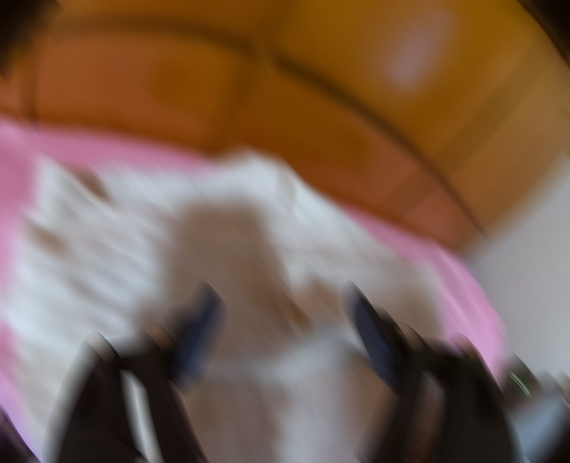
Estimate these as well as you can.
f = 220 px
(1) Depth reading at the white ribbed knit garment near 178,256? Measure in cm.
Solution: Roughly 16.2 centimetres from the viewpoint.
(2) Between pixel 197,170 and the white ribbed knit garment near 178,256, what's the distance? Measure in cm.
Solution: It's about 13.0 centimetres.
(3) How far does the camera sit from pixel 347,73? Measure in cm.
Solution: Approximately 20.3 centimetres.
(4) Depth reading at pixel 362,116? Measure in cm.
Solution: Approximately 25.7 centimetres.
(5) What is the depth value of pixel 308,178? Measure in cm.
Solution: The camera is 34.9 centimetres from pixel 308,178.
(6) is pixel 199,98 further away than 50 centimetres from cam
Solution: no
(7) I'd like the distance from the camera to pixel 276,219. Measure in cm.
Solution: I'd say 24.2 centimetres.
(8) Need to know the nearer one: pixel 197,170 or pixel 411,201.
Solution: Pixel 197,170 sits closer.
